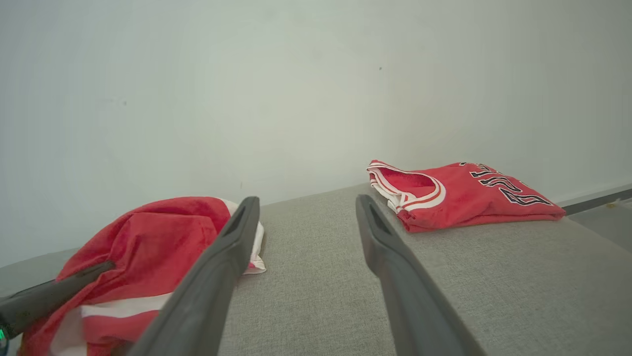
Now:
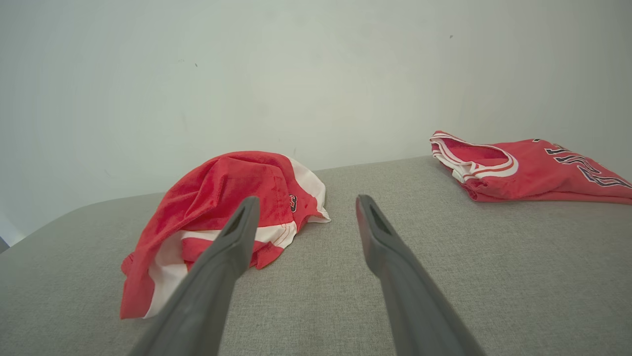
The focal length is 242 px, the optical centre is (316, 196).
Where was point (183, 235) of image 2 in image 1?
[84, 313]
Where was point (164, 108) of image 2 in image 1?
[92, 150]
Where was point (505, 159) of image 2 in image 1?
[433, 187]
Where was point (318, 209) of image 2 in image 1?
[251, 259]
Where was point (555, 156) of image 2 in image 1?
[479, 179]
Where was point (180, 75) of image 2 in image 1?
[108, 115]
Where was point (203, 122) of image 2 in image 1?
[138, 162]
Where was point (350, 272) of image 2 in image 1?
[282, 333]
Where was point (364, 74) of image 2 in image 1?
[303, 106]
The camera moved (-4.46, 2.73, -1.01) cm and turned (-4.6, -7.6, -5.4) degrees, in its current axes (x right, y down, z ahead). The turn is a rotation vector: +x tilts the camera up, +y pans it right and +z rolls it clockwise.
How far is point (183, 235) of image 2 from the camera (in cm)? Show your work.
Match in image 1: (84, 313)
Lens distortion: too large to triangulate
Estimated depth ≈ 23.0 cm
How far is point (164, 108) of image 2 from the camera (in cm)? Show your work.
Match in image 1: (92, 150)
Lens distortion: too large to triangulate
Estimated depth ≈ 62.3 cm
